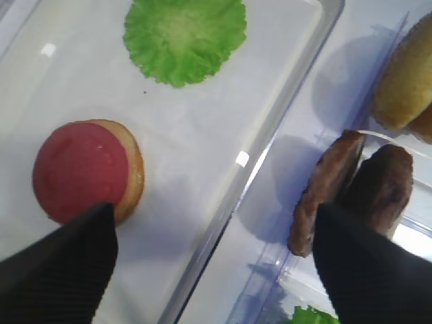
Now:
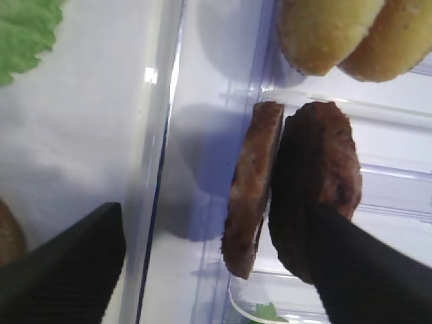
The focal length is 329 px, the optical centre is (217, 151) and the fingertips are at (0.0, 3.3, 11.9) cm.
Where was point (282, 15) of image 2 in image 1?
[378, 83]
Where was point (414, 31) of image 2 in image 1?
out of view
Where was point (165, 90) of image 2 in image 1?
[278, 116]
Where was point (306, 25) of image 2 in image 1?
[395, 86]
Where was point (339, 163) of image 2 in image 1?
[397, 174]
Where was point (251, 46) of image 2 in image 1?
[347, 109]
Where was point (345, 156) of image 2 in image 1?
[403, 171]
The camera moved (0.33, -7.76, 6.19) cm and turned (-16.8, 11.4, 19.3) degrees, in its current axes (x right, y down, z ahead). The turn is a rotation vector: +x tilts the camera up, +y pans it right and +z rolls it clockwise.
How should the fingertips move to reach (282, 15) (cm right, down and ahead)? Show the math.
Match in image 1: (378, 83)
Lens distortion: small
Without the rotation = (378, 83) rotated by (16.8, -11.4, -19.3) degrees = (270, -61)
Shift in y = -61 - 15 = -76 px
Pixels from centre = -61 - 151 = -212 px
Depth = (focal length * move down - pixels from centre * move ahead) / shift = (329 * (-7.76) - (-212) * 6.19) / (-76) = (-2553.04 - (-1312.28)) / (-76) = -1240.76 / (-76) = 16.3 cm
Right of the camera = (x - centre x) * depth / focal length = (282 - 217) * 16.3 / 329 = 3.2 cm
Down from the camera = (y - centre y) * depth / focal length = (15 - 151) * 16.3 / 329 = -6.7 cm
From the fingertips = (right, down, depth) - fingertips = (3.2, -6.7, 16.3) - (0.0, 3.3, 11.9) = (3.2, -10.0, 4.4) cm
Between the fingers? no
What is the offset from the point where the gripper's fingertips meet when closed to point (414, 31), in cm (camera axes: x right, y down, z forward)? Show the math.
Match in image 1: out of view, so can't triangulate
Depth ≈ 13.7 cm
Right of the camera = (x - centre x) * depth / focal length = (414 - 217) * 13.7 / 329 = 8.2 cm
Down from the camera = (y - centre y) * depth / focal length = (31 - 151) * 13.7 / 329 = -5.0 cm
From the fingertips = (right, down, depth) - fingertips = (8.2, -5.0, 13.7) - (0.0, 3.3, 11.9) = (8.2, -8.3, 1.8) cm
Between the fingers? no
